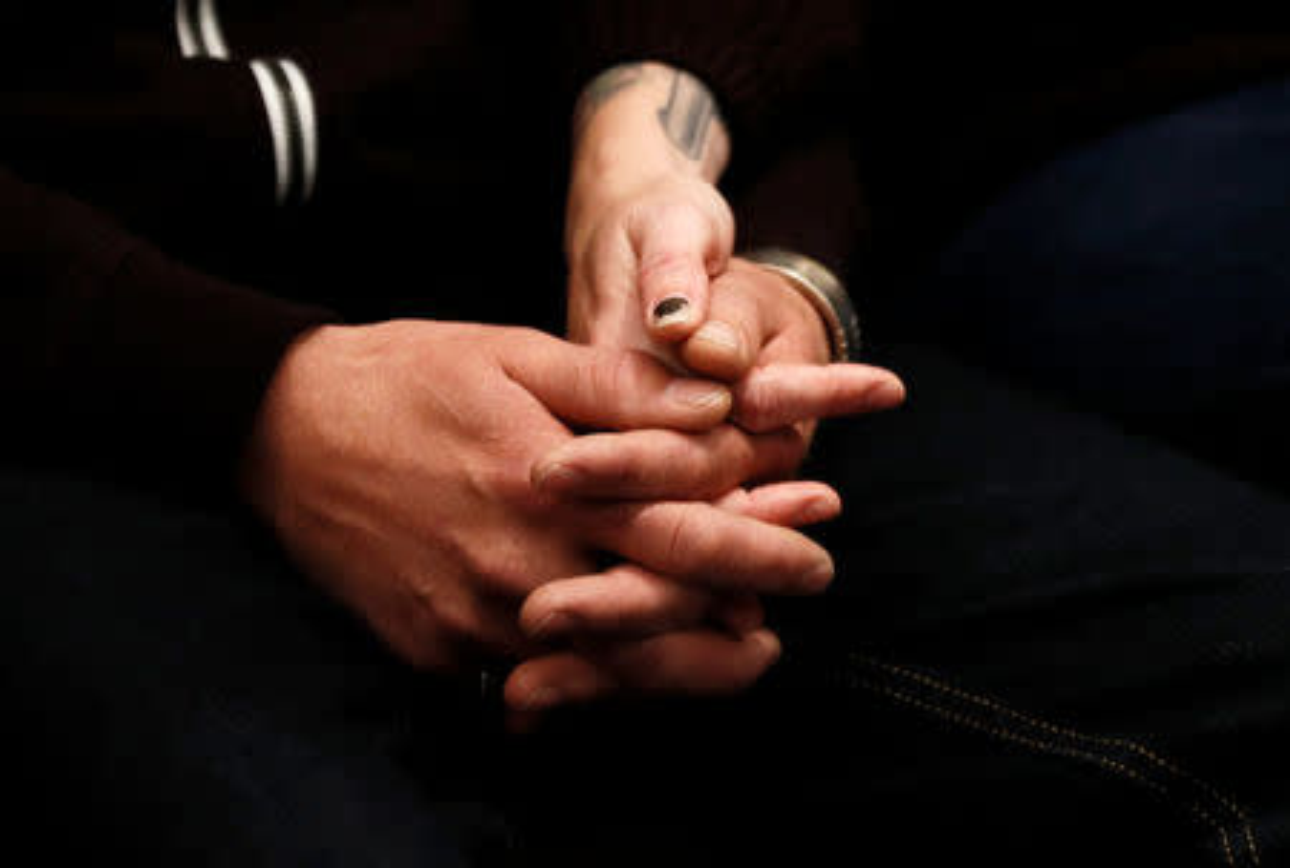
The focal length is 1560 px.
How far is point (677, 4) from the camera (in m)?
0.525
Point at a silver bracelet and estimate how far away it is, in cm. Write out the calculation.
Position in the image: (818, 296)
Edges: (772, 247), (858, 353)
Size in pixels = √((858 - 772)² + (353 - 247)²) = 136 px
True size ≈ 4.2 cm
Depth = focal length × true size / size in pixels = 1560 × 4.2 / 136 = 48.2 cm
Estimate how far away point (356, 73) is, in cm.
45.9
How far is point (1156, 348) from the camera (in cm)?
47.2
